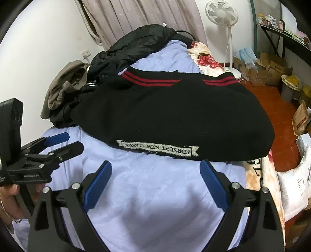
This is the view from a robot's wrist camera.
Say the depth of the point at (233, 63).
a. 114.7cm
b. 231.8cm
a.
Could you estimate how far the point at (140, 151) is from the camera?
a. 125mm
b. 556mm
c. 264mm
c.
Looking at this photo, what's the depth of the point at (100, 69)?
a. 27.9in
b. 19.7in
b.
